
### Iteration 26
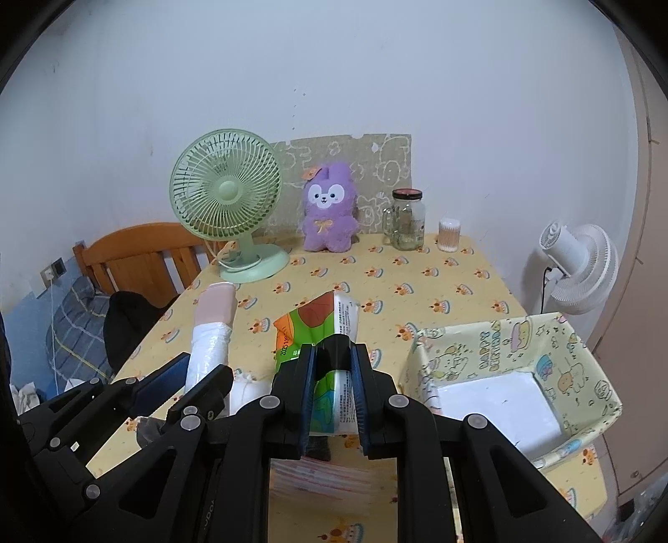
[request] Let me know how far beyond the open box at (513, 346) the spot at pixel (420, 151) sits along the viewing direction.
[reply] About 13.6 inches
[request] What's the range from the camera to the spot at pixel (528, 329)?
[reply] About 8.8 inches
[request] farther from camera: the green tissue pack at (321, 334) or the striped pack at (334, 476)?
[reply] The striped pack

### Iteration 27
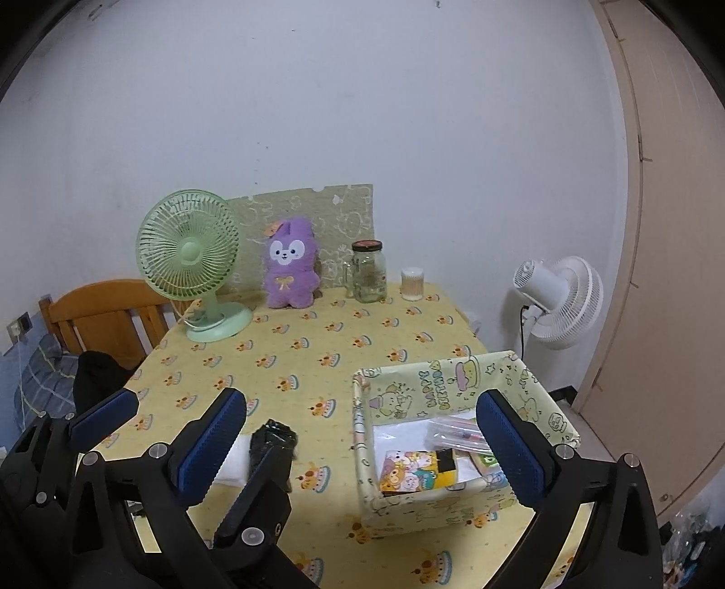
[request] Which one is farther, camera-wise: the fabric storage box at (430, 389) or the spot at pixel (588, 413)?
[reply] The spot at pixel (588, 413)
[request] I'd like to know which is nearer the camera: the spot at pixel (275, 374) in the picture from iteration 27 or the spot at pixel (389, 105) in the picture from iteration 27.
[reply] The spot at pixel (275, 374) in the picture from iteration 27

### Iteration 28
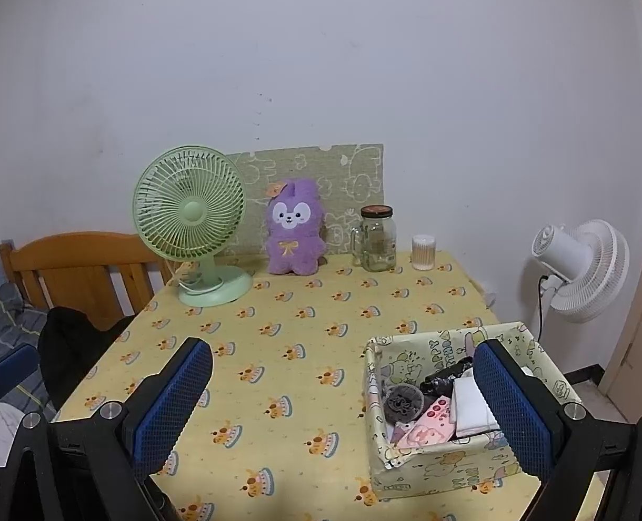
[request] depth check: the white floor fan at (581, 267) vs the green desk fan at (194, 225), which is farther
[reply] The white floor fan
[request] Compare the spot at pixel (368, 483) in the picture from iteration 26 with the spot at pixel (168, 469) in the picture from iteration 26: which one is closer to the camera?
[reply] The spot at pixel (168, 469) in the picture from iteration 26
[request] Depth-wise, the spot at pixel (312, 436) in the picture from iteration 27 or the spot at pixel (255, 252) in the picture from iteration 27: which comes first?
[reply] The spot at pixel (312, 436) in the picture from iteration 27
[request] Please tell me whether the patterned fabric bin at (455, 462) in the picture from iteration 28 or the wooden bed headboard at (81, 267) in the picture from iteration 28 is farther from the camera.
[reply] The wooden bed headboard
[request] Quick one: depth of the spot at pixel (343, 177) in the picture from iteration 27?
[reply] About 26.0 inches
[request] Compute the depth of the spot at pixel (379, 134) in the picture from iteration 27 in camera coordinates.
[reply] About 24.1 inches
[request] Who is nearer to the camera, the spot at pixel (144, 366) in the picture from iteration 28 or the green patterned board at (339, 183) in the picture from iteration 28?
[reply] The spot at pixel (144, 366) in the picture from iteration 28
